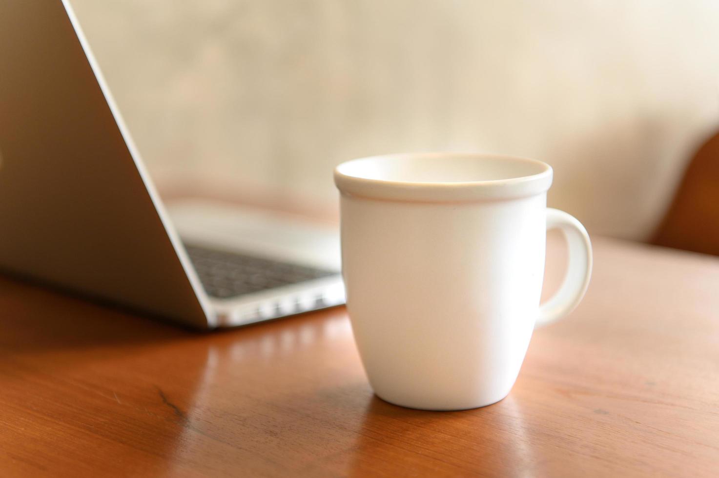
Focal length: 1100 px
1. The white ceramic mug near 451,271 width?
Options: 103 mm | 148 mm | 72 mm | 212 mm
103 mm
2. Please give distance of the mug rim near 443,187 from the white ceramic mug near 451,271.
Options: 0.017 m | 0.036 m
0.036 m
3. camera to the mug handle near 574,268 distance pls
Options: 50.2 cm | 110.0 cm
50.2 cm
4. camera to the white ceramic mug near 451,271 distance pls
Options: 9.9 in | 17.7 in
17.7 in
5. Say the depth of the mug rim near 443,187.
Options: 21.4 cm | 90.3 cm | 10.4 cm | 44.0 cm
44.0 cm
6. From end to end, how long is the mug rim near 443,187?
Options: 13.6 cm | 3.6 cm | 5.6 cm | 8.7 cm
8.7 cm
